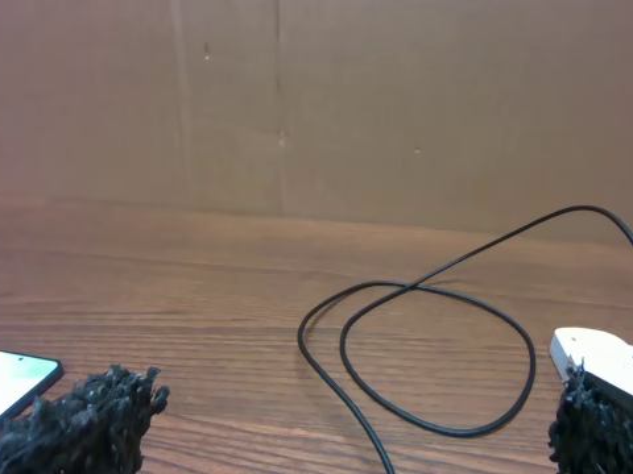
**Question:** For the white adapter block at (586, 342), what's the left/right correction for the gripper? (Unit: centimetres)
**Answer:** right: 19.4 cm

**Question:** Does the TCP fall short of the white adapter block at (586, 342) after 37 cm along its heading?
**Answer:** no

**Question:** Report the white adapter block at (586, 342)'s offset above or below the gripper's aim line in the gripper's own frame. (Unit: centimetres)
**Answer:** down: 16.4 cm

